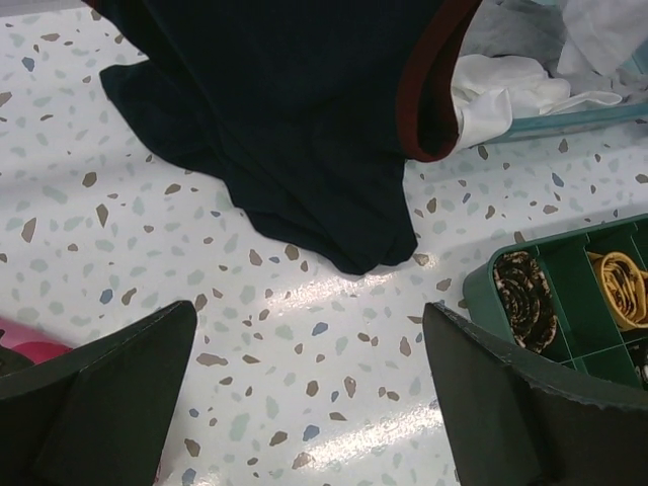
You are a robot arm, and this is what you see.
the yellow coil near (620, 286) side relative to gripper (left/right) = Right.
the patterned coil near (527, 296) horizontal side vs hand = Right.
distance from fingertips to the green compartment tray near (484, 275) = 279 millimeters.
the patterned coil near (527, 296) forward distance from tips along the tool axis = 147 millimeters.
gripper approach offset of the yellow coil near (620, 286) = 165 millimeters.
